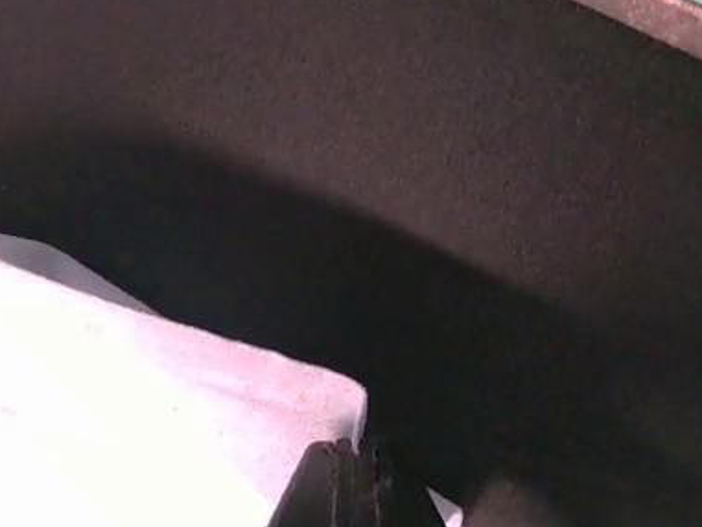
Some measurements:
the surface at (363, 102) depth estimate (mm): 126
the surface at (518, 395) distance to camera (mm): 119
the surface at (271, 264) to the surface at (699, 319) depth separation (mm): 22
measured distance the surface at (491, 35) to the surface at (207, 19) (mm): 54
camera range to the surface at (491, 35) (mm): 119
camera depth of the surface at (207, 19) (mm): 135
the surface at (483, 432) to the surface at (699, 319) straight line (mm): 38
